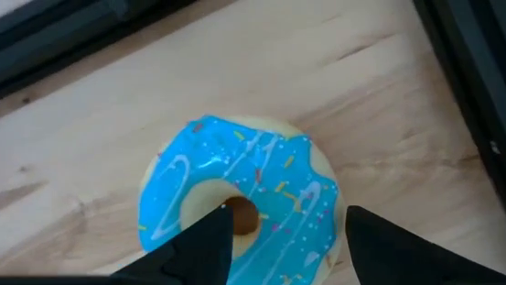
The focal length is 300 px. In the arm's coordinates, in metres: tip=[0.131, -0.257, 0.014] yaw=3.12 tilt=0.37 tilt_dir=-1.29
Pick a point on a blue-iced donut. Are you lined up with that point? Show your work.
Blue-iced donut: pixel (240, 211)
Spot straight below the gripper: (292, 216)
Offset right in the image ≈ -0.021 m
Offset up in the image ≈ 0.001 m
Image right, in the arm's axes = (cos(yaw), sin(yaw)) = (cos(3.12), sin(3.12)) = (-1.000, 0.022)
Image up, in the arm's axes = (-sin(yaw), cos(yaw)) = (-0.022, -1.000)
Move = offset right * image right + offset up * image up = -0.021 * (-1.000, 0.022) + 0.001 * (-0.022, -1.000) = (0.021, -0.001) m
New position = tip + move = (0.131, -0.257) + (0.021, -0.001) = (0.152, -0.258) m
Length of the move = sqrt(0.021^2 + (-0.001)^2) = 0.021 m
Lined up (within 0.02 m)? 0.021 >= 0.02, so no
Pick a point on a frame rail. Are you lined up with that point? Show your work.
Frame rail: pixel (482, 101)
Spot straight below the gripper: (292, 216)
Offset right in the image ≈ 0.075 m
Offset up in the image ≈ 0.045 m
Image right, in the arm's axes = (cos(yaw), sin(yaw)) = (cos(3.12), sin(3.12)) = (-1.000, 0.022)
Image up, in the arm's axes = (-sin(yaw), cos(yaw)) = (-0.022, -1.000)
Move = offset right * image right + offset up * image up = 0.075 * (-1.000, 0.022) + 0.045 * (-0.022, -1.000) = (-0.076, -0.043) m
New position = tip + move = (0.131, -0.257) + (-0.076, -0.043) = (0.055, -0.300) m
Length of the move = sqrt((-0.076)^2 + (-0.043)^2) = 0.087 m
Lined up (within 0.02 m)? 0.087 >= 0.02, so no
